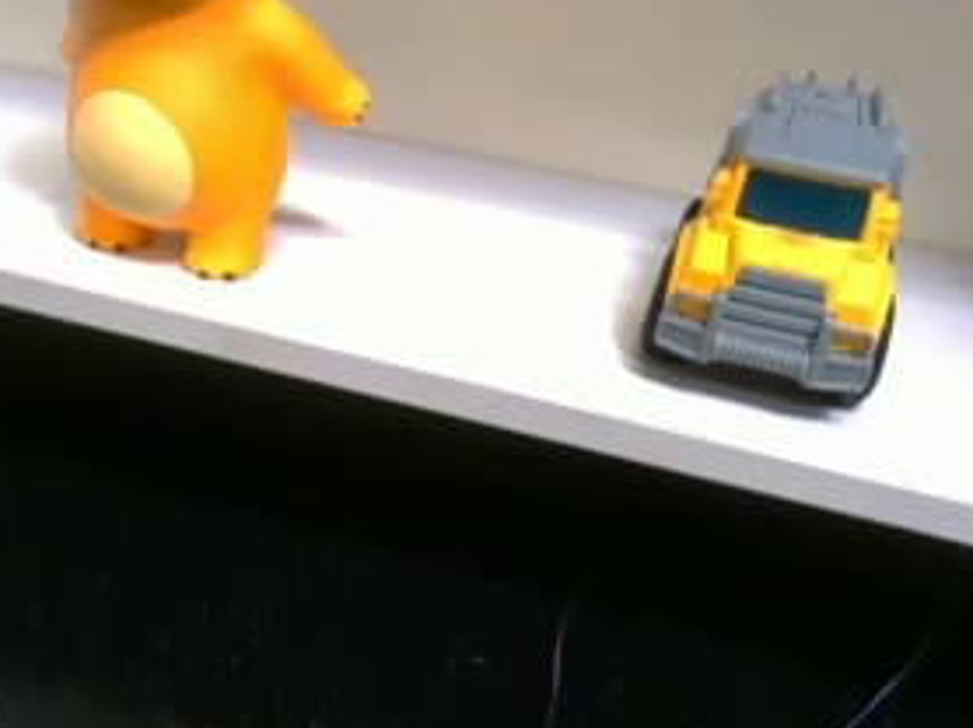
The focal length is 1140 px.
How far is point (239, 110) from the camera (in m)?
0.32
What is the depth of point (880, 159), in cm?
29.4
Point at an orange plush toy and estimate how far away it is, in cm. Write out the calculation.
Position in the image: (194, 54)
Edge pixels: (71, 99), (346, 63)
Span in the image = sqrt((346 - 71)^2 + (99 - 63)^2) = 277 px
Real span ≈ 7.8 cm
Distance = focal length * real span / span in the image = 1140 * 7.8 / 277 = 32.1 cm
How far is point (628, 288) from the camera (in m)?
0.37
